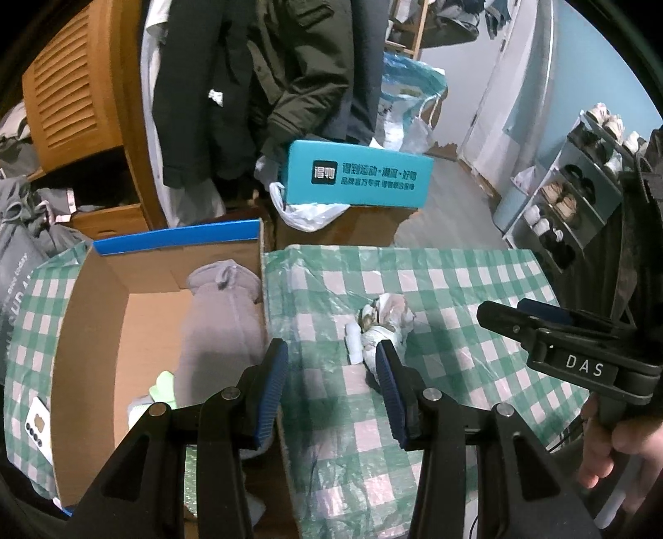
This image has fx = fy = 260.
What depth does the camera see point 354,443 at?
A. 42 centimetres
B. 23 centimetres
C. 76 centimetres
B

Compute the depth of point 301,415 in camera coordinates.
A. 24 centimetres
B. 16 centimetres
A

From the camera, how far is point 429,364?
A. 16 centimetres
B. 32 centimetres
B

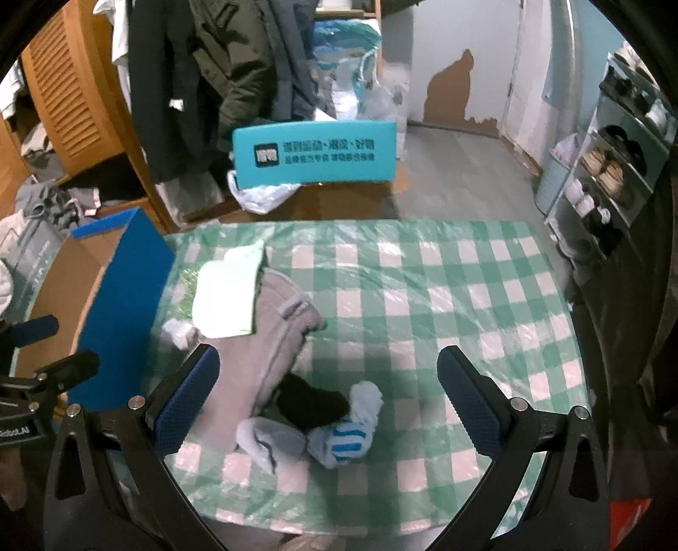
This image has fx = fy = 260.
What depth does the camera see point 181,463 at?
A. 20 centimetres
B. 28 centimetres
A

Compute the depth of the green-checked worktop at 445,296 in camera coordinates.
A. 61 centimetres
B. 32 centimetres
B

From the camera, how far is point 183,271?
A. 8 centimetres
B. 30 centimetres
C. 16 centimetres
B

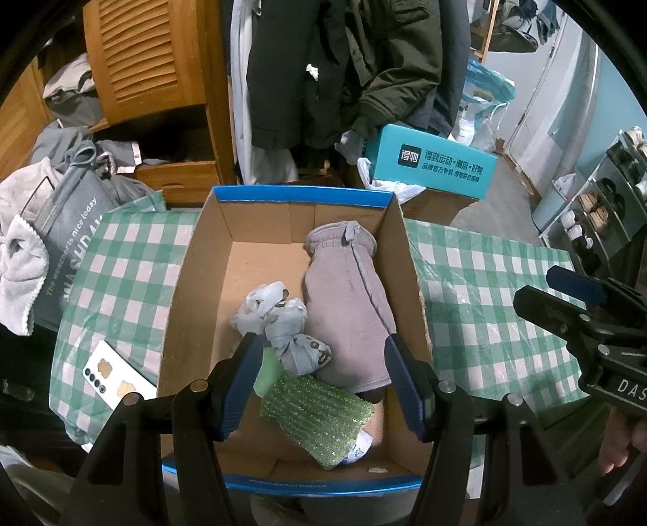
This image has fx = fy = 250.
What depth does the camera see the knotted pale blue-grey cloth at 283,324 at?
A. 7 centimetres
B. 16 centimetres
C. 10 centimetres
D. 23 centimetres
D

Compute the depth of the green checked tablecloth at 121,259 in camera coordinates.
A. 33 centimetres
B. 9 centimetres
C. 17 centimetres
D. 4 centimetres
A

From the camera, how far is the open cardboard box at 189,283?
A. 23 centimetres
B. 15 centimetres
A

